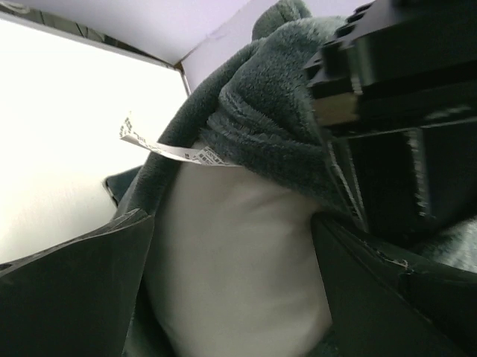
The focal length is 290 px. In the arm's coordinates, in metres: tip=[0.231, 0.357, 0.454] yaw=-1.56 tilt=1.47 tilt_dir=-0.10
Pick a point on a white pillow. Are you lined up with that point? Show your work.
White pillow: pixel (238, 268)
Spot straight below the gripper: (207, 229)
Gap right in the picture ≈ 0.014 m
Gap up in the picture ≈ -0.020 m
Picture right, in the arm's axes = (cos(yaw), sin(yaw)) = (cos(-1.56), sin(-1.56)) = (0.011, -1.000)
Picture up, in the arm's axes = (-sin(yaw), cos(yaw)) = (1.000, 0.011)
Move = gap right × picture right + gap up × picture up = 0.014 × (0.011, -1.000) + (-0.020) × (1.000, 0.011) = (-0.020, -0.014) m
Goal = tip + move = (0.231, 0.357) + (-0.020, -0.014) = (0.211, 0.343) m
Length of the move = √((-0.020)² + (-0.014)²) = 0.024 m
Lined up (within 0.02 m)? 0.024 ≥ 0.02, so no
